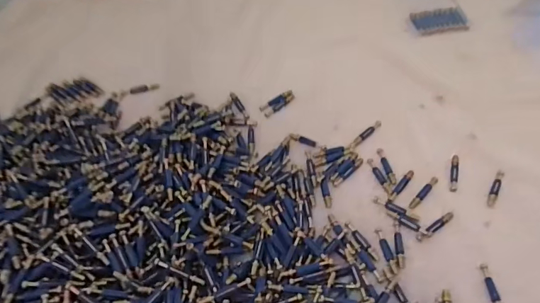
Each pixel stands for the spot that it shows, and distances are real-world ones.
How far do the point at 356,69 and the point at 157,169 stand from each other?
0.24m

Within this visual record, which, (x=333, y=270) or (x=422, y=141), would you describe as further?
(x=422, y=141)

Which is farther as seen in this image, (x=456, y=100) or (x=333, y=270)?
(x=456, y=100)

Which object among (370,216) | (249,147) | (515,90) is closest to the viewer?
(370,216)

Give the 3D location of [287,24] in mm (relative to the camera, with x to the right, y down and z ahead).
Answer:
(21, -153, 563)

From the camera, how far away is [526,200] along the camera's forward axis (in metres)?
0.40

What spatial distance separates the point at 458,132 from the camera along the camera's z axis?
448 mm

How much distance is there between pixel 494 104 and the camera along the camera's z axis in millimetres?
469

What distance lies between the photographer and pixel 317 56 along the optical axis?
0.53 meters

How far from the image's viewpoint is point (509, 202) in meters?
0.40

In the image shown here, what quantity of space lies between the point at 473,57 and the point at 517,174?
162mm

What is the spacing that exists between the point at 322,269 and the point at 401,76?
24.7cm

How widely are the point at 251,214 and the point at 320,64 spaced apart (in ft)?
0.69

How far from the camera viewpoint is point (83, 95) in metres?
0.49

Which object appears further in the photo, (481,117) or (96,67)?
(96,67)

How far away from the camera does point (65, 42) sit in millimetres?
535

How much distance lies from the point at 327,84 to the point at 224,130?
128mm

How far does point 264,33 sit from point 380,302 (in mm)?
341

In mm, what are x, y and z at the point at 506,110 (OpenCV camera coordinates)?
(235, -41, 464)

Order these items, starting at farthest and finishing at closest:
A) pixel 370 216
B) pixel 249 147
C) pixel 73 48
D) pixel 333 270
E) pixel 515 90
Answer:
1. pixel 73 48
2. pixel 515 90
3. pixel 249 147
4. pixel 370 216
5. pixel 333 270

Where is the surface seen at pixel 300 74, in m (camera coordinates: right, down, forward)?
(0.034, -0.084, 0.507)

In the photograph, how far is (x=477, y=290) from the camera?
0.35 metres

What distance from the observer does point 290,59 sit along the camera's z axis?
0.52 metres
